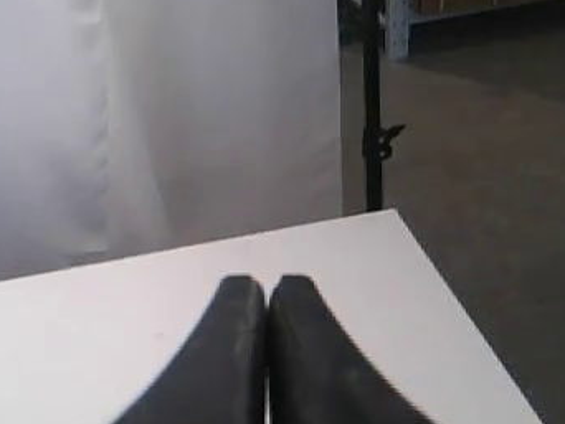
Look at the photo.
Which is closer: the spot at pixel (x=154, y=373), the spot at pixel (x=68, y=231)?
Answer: The spot at pixel (x=154, y=373), I think.
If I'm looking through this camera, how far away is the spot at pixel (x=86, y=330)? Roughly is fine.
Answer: 65 centimetres from the camera.
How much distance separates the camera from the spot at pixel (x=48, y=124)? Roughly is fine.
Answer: Roughly 82 centimetres from the viewpoint.
